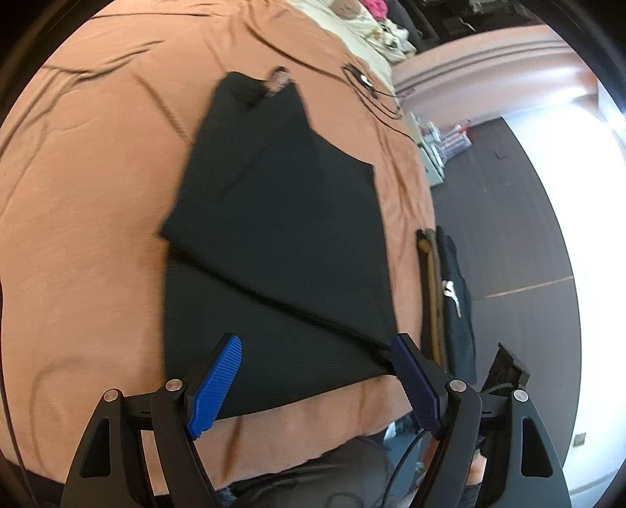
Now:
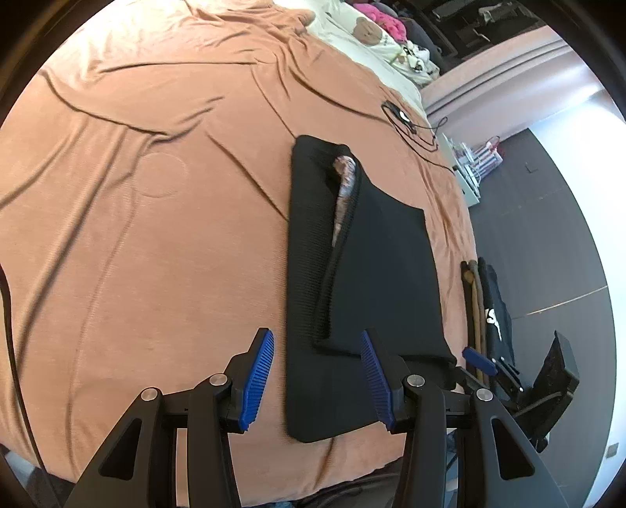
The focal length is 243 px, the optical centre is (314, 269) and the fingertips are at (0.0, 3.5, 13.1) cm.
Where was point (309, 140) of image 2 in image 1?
[240, 77]
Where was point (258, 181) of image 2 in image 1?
[173, 113]
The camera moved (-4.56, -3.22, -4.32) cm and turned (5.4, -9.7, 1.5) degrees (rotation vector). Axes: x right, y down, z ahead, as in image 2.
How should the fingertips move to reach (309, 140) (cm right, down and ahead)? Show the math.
In image 1: (240, 77)
Lens distortion: too large to triangulate
Depth ≈ 28.0 cm
Right of the camera ≈ -0.6 cm
Down from the camera ≈ -16.6 cm
From the fingertips = (right, down, depth) - fingertips = (-0.6, -16.6, 28.0) - (0.0, 3.5, 13.1) = (-0.6, -20.1, 14.9) cm
If I closed now, would that point be between the fingertips? no
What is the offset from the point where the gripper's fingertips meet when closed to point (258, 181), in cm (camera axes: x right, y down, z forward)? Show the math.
In image 1: (173, 113)
Lens distortion: too large to triangulate
Depth ≈ 23.0 cm
Right of the camera ≈ -5.6 cm
Down from the camera ≈ -9.0 cm
From the fingertips = (right, down, depth) - fingertips = (-5.6, -9.0, 23.0) - (0.0, 3.5, 13.1) = (-5.6, -12.5, 9.9) cm
If I closed now, would that point be between the fingertips? no
